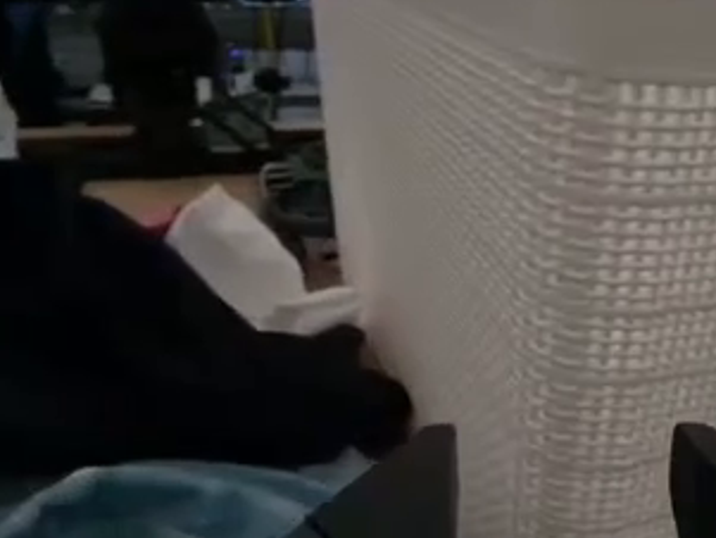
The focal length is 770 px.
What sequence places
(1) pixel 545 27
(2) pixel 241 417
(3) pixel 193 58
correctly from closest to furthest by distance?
1. (1) pixel 545 27
2. (2) pixel 241 417
3. (3) pixel 193 58

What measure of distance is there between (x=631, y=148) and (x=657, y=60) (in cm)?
1.7

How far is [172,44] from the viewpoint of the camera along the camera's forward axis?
2.240ft

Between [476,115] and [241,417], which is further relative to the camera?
[241,417]

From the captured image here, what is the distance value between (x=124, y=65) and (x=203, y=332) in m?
0.47

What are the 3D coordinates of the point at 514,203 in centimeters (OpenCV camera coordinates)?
(3.7, -1.5, 18.0)

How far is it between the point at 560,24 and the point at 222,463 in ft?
0.57

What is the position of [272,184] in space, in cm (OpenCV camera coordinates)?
(-6.4, -6.6, 63.9)

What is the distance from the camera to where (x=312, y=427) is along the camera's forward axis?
0.28 m

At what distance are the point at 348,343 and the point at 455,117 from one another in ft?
0.55

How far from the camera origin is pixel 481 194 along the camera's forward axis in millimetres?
205

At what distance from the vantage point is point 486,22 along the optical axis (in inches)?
7.17

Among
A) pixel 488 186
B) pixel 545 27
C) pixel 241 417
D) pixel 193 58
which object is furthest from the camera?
pixel 193 58

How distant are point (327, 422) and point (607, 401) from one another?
0.13 m

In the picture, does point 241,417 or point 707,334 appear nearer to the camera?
point 707,334

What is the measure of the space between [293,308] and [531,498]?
0.20 metres

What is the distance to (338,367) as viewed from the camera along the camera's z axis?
0.31m

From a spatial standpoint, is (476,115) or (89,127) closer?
(476,115)

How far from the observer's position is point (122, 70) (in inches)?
27.21

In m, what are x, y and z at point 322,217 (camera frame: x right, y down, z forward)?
(-0.022, -0.034, 0.541)

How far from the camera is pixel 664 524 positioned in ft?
0.65

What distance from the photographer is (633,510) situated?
0.628 ft

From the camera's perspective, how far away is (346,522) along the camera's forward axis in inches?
2.91
